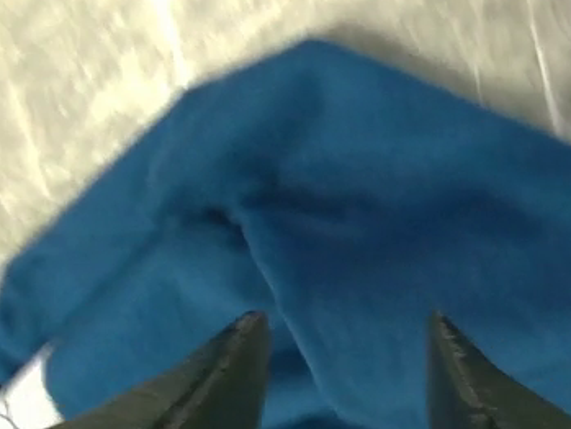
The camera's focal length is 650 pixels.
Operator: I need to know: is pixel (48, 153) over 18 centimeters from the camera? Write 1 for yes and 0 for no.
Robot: 1
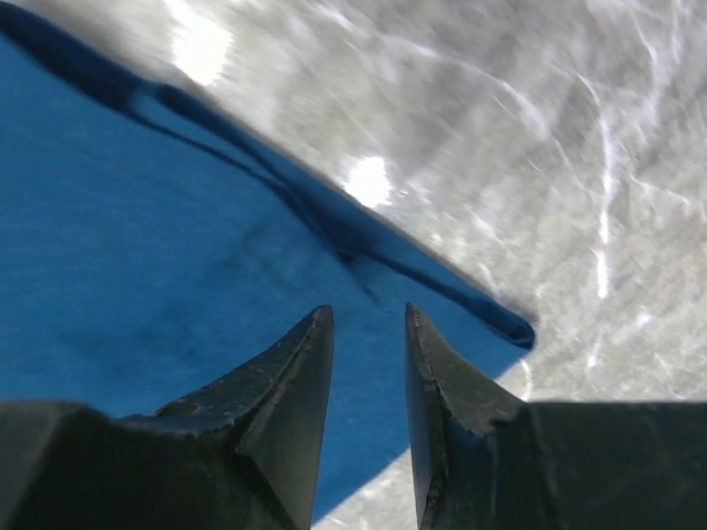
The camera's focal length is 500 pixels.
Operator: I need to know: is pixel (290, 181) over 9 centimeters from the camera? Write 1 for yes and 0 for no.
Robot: 1
